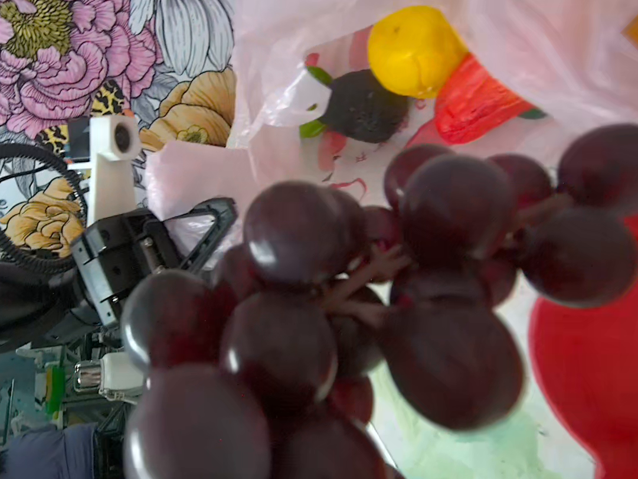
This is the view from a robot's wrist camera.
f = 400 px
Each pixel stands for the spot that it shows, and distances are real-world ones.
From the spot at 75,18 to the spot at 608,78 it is 0.566 m.
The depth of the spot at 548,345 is 0.225 m.
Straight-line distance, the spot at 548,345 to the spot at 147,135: 0.591 m.
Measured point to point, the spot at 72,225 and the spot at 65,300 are 0.453 m apart.
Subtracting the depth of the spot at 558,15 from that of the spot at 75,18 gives 0.295 m.
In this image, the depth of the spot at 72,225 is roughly 0.640 m.
